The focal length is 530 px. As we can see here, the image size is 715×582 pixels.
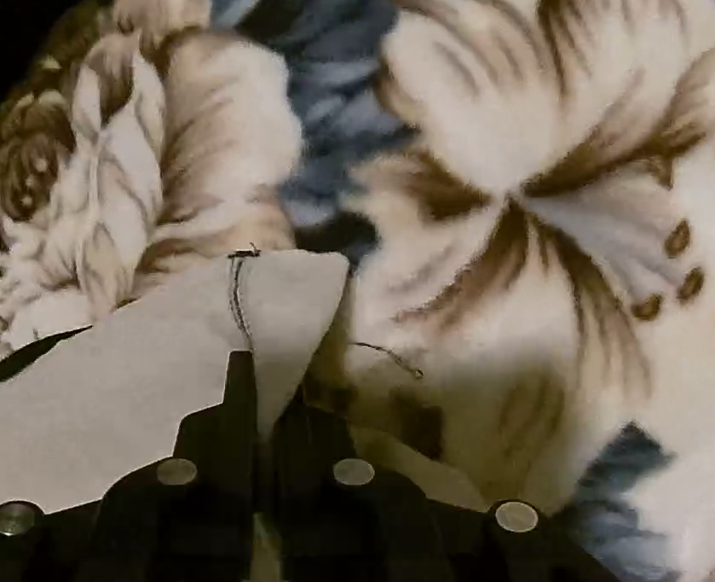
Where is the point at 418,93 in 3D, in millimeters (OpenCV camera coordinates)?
(20, -60, 154)

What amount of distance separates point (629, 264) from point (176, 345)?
141mm

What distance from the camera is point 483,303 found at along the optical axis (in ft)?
0.49

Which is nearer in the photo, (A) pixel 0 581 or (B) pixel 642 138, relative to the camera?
(A) pixel 0 581

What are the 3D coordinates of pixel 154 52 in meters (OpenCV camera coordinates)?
(-0.077, -0.092, 0.178)

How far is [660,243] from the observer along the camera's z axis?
137 mm

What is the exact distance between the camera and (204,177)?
173mm

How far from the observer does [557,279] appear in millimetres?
145

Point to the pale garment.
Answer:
[113, 387]

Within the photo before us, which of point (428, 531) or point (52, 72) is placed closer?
point (428, 531)

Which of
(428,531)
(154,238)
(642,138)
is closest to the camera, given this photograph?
(428,531)

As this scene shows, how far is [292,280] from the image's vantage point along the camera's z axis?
15.8 cm

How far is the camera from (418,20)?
15.4 centimetres

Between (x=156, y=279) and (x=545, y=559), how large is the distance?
15.5cm

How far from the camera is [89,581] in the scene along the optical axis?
2.16 inches

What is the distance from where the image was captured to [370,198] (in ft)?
0.52

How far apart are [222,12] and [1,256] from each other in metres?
0.15

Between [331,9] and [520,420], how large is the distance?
14.5 centimetres
